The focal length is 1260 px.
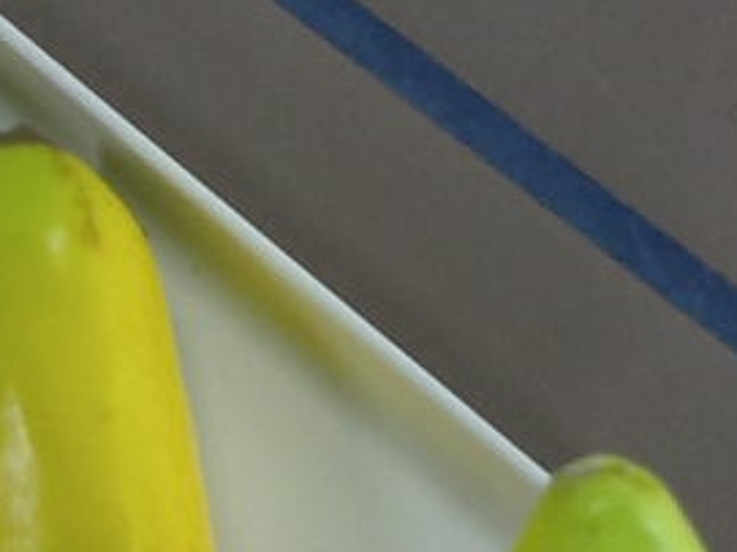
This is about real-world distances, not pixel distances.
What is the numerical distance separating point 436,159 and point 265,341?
0.045m

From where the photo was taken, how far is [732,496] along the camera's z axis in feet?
0.717

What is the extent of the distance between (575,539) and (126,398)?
0.077 m

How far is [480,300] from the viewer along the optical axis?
226 mm

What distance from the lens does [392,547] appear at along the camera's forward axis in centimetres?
21.6

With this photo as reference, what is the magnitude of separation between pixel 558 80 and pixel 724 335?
2.20 inches

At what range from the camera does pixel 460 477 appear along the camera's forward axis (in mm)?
217

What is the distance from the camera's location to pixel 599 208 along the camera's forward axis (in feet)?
0.750

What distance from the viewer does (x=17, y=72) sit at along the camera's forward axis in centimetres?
23.0

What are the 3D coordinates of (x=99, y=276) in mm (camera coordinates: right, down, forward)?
(-41, 0, 197)

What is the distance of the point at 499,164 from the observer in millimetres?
231

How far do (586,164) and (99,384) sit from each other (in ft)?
0.311

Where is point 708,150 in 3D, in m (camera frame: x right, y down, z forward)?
(0.063, -0.023, 0.230)

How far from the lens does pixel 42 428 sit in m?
0.190

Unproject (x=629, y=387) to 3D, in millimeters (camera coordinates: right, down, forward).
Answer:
(46, 20, 222)

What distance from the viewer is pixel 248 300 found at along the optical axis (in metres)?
0.223

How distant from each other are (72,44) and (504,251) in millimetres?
89

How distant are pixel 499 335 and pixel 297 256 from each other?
38 millimetres
